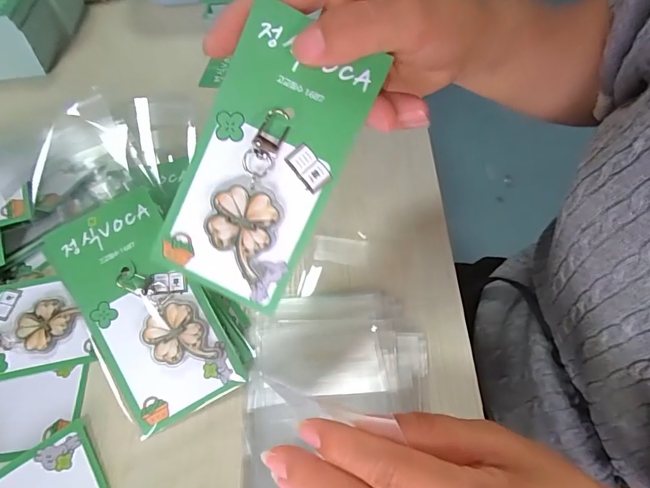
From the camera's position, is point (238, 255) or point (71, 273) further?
point (71, 273)

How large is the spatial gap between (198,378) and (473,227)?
44.59 inches

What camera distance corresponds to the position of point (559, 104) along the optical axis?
0.946 feet

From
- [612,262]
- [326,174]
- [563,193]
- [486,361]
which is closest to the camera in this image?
[326,174]

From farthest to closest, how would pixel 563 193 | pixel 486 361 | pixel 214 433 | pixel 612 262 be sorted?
1. pixel 563 193
2. pixel 486 361
3. pixel 214 433
4. pixel 612 262

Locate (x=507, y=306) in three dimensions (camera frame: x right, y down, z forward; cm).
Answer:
(17.5, 6.0, 39.8)

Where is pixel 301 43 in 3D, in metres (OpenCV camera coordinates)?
(-0.010, -0.087, 0.180)

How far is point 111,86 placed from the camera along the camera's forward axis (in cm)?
45.3

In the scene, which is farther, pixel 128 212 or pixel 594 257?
pixel 128 212

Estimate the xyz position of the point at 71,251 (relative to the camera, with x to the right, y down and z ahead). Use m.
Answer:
(-0.148, 0.005, 0.243)

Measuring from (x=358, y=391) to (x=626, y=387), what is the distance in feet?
0.487

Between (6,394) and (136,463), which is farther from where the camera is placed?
(6,394)

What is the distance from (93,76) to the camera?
443 millimetres

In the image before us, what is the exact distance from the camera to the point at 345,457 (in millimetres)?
157

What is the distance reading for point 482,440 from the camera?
0.536ft

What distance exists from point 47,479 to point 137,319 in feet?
0.308

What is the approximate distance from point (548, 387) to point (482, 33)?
258 mm

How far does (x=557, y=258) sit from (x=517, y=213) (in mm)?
1045

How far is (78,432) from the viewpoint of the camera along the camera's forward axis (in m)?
0.234

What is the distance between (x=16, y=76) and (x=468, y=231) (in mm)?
1117

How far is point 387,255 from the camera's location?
28.8 cm

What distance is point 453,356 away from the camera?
24.9 centimetres

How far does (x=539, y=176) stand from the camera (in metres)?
1.181
